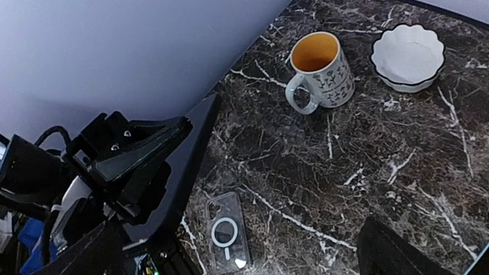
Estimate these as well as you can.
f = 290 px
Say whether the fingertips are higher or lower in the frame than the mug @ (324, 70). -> lower
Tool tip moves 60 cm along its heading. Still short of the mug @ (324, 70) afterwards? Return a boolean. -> false
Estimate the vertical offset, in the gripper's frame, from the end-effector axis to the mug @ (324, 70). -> down: 6.7 cm
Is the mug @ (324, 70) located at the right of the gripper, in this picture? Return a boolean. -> true
